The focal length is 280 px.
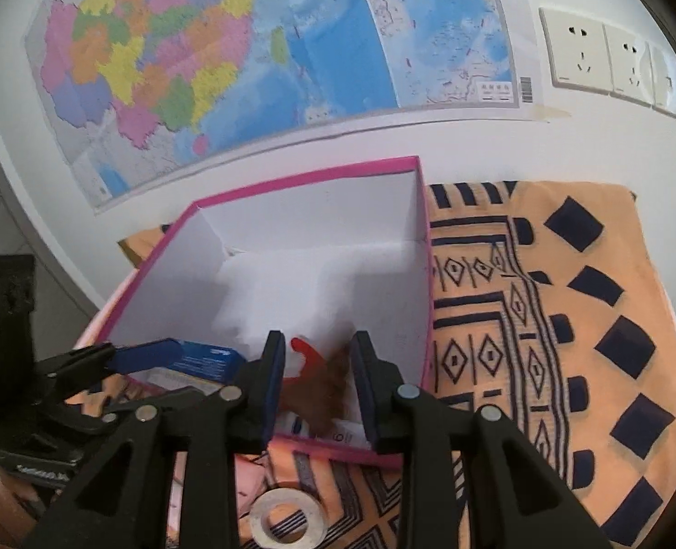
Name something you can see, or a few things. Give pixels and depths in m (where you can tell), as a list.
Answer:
- orange cloth (556, 348)
- pink-rimmed white box (312, 218): 0.321 m
- white tape roll (288, 522)
- brown fork (322, 389): 0.227 m

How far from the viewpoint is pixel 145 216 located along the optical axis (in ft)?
1.617

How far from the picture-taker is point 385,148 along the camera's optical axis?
29.0 cm

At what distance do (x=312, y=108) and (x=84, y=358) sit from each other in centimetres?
32.2

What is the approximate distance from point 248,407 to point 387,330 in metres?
0.190

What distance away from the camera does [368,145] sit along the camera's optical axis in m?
0.293

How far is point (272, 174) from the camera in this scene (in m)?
0.353

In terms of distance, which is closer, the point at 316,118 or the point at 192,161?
the point at 316,118

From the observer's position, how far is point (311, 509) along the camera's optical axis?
0.485 ft

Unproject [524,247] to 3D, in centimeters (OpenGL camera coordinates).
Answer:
(20.5, 2.9, -25.9)

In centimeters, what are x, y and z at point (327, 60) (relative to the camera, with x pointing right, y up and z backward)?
(-0.6, 22.0, -22.9)

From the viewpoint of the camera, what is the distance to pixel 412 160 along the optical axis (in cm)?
23.8

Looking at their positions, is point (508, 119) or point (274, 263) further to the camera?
point (274, 263)

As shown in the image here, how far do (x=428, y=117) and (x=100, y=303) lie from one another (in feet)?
5.344

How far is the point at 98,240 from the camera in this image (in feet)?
2.147

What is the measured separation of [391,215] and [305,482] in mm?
266

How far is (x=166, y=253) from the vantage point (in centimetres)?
29.5

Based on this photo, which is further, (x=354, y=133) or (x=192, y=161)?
(x=192, y=161)
